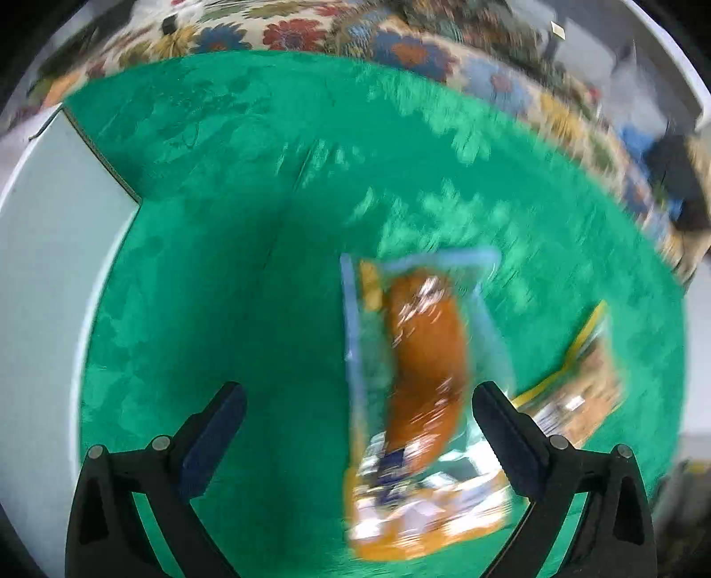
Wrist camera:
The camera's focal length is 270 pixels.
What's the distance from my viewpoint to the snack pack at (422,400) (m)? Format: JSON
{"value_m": 0.12}
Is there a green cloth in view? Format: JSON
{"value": true}
